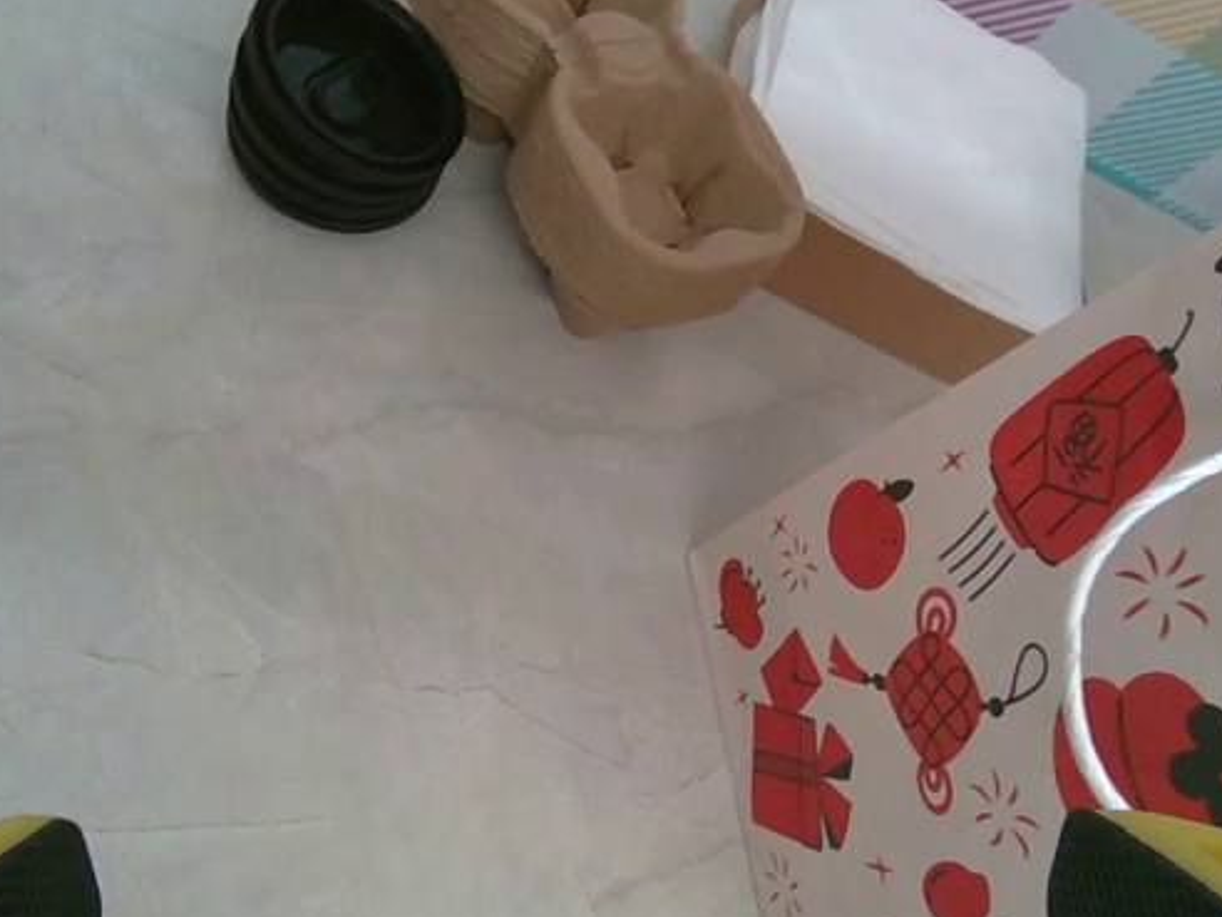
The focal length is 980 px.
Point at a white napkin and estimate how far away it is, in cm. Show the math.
Position in the image: (935, 135)
Endpoints: (752, 20), (1079, 233)
Span in pixels = √((1079 - 752)² + (233 - 20)²) = 390 px
Physical span ≈ 21.1 cm
Depth = focal length × physical span / span in pixels = 980 × 21.1 / 390 = 53.0 cm
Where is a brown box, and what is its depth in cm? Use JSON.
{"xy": [835, 277], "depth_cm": 48.3}
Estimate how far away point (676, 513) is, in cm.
42.9
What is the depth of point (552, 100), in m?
0.370
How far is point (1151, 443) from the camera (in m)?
0.226
